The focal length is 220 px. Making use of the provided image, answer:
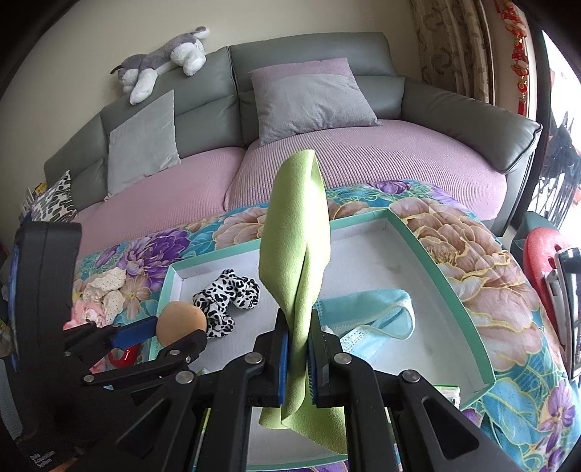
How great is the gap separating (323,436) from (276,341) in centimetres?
6.7

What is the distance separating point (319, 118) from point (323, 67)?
0.264 m

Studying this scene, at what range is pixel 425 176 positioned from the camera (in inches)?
15.85

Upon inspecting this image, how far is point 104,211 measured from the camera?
1.902 ft

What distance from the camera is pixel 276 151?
22.07 inches

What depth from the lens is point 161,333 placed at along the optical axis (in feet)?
0.525

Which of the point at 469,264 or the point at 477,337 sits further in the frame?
the point at 469,264

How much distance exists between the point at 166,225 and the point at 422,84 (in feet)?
3.774

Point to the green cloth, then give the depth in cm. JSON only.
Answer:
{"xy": [297, 232], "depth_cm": 9.7}

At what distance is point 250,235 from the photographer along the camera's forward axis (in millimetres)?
317

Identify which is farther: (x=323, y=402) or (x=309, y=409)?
(x=309, y=409)

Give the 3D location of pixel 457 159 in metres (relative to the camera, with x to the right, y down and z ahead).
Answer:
(0.424, -0.251, 0.427)

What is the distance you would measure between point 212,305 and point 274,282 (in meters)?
0.117

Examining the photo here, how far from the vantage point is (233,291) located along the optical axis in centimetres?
21.0

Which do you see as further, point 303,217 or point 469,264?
point 469,264

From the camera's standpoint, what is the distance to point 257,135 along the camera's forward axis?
0.808 m

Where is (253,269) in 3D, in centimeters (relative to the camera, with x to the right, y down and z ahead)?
(-4.9, 1.6, 26.4)

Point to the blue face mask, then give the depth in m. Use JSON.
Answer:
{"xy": [367, 311], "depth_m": 0.155}

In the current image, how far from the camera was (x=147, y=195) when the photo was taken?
0.540m
